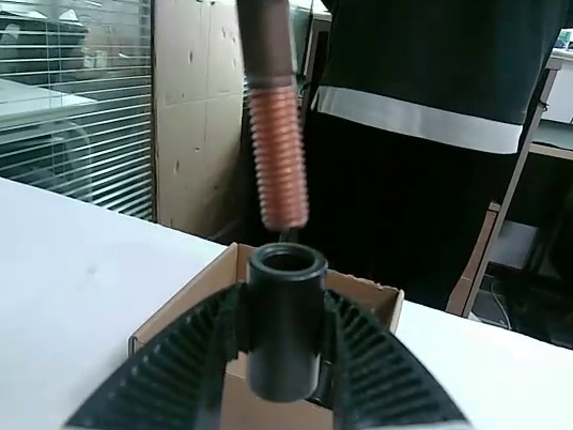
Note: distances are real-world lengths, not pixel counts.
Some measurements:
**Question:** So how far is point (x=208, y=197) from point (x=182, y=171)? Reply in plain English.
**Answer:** Straight line: 0.6 feet.

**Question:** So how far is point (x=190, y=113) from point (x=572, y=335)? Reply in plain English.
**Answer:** Straight line: 4.8 feet.

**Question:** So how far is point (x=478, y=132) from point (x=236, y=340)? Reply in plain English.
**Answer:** Straight line: 2.2 feet.

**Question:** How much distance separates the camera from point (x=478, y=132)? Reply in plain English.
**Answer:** It's about 2.3 feet away.

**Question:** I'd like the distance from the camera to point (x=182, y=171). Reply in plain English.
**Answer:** Maybe 4.1 feet.

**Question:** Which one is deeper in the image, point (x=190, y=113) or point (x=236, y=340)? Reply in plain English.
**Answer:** That's point (x=190, y=113).

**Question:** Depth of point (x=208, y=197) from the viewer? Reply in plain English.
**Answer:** Maybe 4.6 feet.

